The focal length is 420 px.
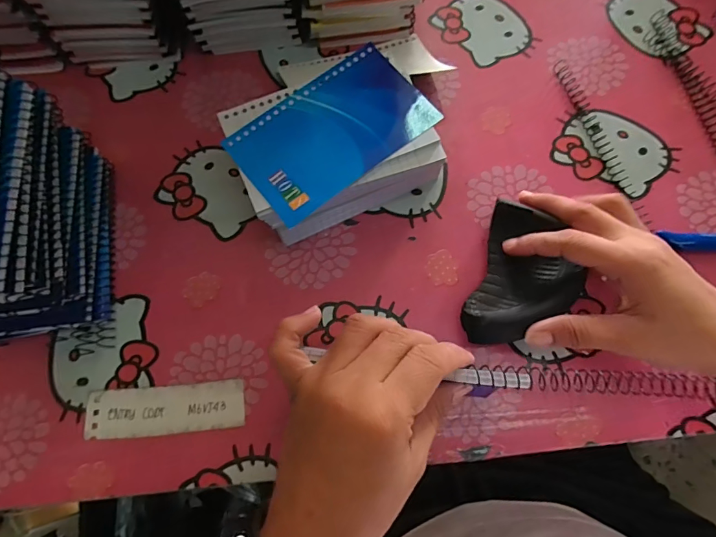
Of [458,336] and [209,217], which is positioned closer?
[458,336]

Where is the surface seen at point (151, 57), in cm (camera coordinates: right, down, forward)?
(-18.2, -18.7, 37.4)

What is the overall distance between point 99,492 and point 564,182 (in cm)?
39.9

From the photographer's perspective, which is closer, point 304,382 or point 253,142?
point 304,382

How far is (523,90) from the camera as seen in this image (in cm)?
36.1

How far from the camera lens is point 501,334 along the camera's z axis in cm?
27.1

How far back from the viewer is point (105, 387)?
0.963 feet

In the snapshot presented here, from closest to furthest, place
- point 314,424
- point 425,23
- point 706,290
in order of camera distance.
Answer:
point 314,424 → point 706,290 → point 425,23

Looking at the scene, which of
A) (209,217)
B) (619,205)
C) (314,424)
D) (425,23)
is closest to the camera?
(314,424)

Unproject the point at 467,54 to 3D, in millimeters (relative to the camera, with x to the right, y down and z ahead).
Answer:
(96, -189, 373)

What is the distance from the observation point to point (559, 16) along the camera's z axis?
39.0cm

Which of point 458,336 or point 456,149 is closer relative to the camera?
point 458,336

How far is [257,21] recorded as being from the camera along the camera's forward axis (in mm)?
357

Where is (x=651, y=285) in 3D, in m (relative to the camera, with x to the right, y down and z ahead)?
(0.164, 0.010, 0.236)

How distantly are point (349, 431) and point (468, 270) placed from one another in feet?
0.570

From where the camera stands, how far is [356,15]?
0.354 metres

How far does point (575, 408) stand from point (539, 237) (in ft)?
0.387

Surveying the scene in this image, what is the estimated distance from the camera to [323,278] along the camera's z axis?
0.315 meters

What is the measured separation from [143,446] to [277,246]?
164 millimetres

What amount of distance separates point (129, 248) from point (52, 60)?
0.199m

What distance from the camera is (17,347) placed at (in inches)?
11.92

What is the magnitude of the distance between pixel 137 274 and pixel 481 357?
261 mm

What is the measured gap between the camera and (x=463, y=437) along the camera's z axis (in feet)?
0.920
